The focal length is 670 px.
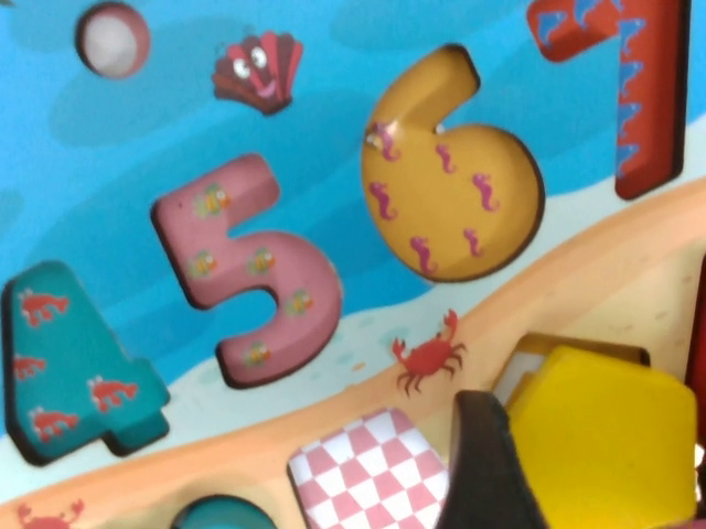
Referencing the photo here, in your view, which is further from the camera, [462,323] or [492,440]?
[462,323]

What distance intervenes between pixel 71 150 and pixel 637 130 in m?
0.099

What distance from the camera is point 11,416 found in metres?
0.124

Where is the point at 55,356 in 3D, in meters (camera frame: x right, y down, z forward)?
(-0.054, 0.016, 0.123)

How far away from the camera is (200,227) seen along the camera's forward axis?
12.0cm

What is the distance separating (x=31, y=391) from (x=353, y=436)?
0.060 meters

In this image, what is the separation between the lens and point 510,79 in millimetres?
117

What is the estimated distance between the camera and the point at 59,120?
11.7 centimetres

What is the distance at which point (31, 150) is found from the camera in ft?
0.385

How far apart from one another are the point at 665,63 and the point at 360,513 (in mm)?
100

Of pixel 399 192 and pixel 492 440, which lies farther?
pixel 399 192

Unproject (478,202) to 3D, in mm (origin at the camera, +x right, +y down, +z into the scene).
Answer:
(22, -12, 120)

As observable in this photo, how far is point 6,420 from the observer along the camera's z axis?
12.4 centimetres

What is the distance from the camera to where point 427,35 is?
115 millimetres

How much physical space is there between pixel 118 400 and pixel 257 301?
3.2 centimetres

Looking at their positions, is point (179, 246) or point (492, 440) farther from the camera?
point (179, 246)

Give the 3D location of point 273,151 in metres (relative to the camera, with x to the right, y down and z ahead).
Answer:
(-0.014, -0.021, 0.117)

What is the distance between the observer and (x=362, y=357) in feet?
0.410

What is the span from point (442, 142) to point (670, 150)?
4.0 centimetres

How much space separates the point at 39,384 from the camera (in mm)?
123

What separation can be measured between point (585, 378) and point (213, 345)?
0.067 meters
